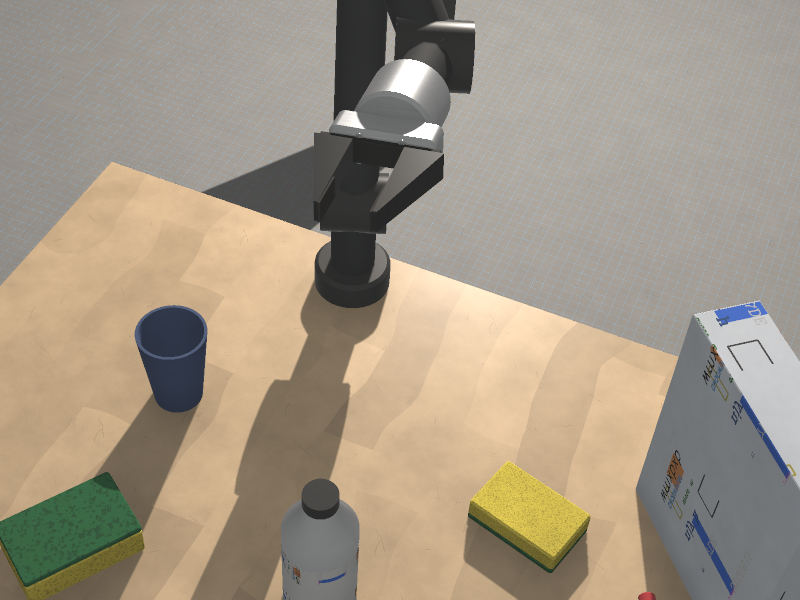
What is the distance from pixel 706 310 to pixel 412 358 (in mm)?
1222

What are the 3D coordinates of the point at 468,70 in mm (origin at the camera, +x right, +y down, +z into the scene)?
(58, -193, 1079)

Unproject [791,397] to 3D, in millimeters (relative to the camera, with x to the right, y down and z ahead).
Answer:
(300, 75, 985)

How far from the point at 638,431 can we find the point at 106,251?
599mm

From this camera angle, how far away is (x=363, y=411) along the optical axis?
1.271 m

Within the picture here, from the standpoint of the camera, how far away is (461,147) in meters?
2.683

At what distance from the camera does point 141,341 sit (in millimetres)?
1215

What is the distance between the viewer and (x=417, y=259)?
8.060ft

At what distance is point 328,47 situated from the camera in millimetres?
2891

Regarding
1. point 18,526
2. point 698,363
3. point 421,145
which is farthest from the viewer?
point 18,526

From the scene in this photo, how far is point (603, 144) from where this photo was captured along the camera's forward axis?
2.712 meters

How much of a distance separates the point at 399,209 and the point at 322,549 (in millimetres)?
286

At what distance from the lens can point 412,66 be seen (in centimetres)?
102.0

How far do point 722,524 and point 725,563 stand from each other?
0.115 ft

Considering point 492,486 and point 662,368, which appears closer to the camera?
point 492,486

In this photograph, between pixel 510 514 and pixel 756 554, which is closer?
pixel 756 554

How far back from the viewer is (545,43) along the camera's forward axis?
2.942 metres
